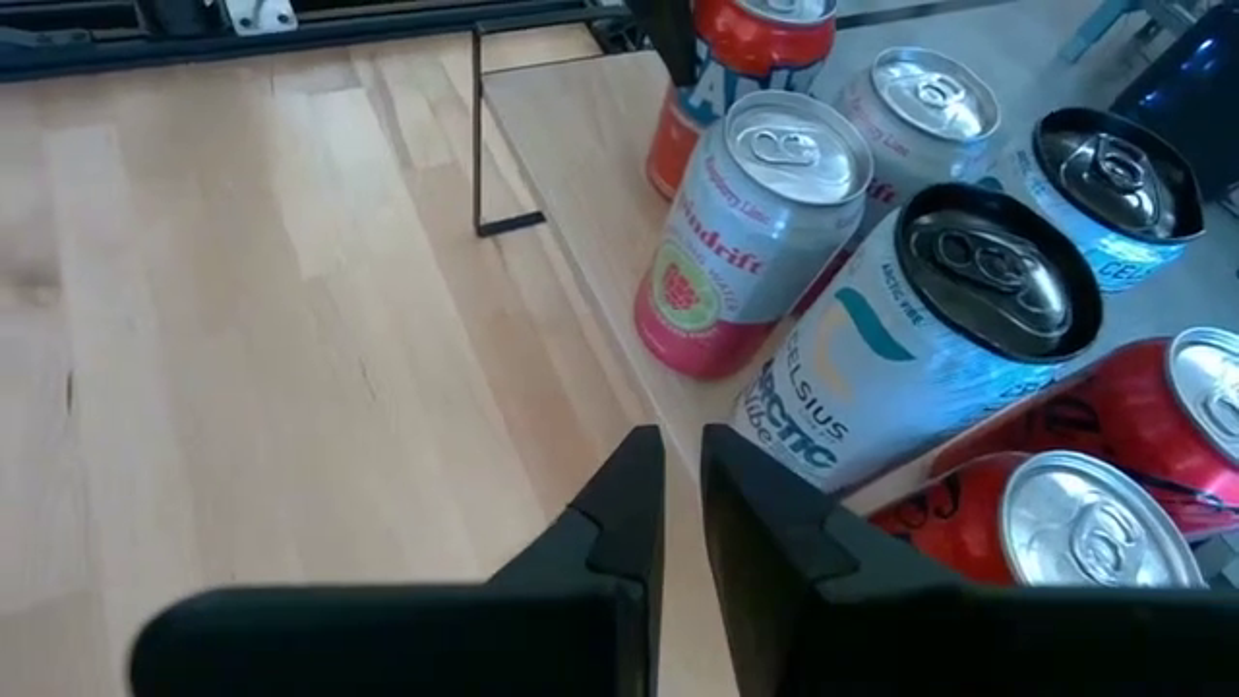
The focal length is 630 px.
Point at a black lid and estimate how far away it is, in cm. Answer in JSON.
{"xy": [996, 270], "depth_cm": 15.5}
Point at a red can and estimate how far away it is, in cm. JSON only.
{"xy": [1143, 409], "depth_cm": 19.3}
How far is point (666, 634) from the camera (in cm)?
38.4
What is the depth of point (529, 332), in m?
0.469
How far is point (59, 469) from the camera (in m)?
0.361
